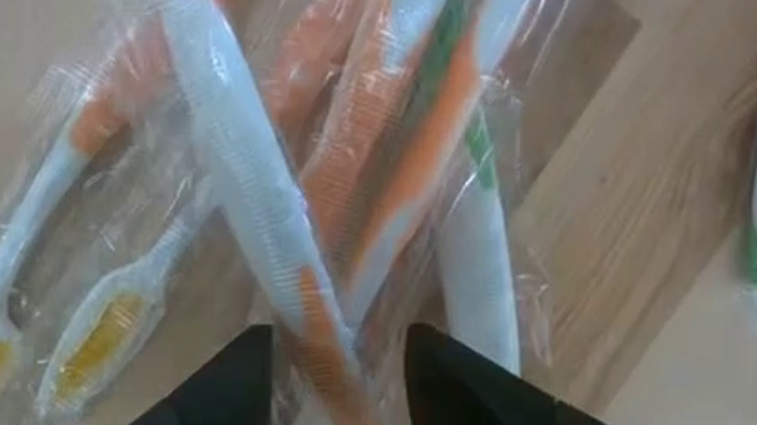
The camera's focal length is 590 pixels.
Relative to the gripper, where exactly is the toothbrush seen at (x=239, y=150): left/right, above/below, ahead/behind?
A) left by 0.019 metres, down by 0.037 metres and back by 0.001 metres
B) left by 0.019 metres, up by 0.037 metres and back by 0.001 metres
B
